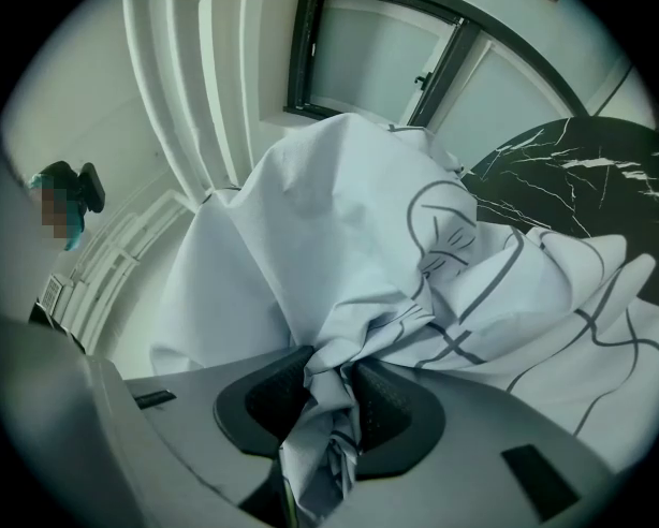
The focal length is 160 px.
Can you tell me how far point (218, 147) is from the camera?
79.9cm

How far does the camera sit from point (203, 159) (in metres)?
0.775

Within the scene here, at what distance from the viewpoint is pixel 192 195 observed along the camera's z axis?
33.40 inches

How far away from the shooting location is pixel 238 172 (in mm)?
1156

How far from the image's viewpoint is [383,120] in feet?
2.627

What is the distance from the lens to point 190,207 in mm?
1127

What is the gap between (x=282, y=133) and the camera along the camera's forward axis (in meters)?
0.822

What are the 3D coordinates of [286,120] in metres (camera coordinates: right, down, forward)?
(-0.278, -0.910, 0.822)

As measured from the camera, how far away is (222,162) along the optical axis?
35.44 inches

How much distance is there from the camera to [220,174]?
3.117ft
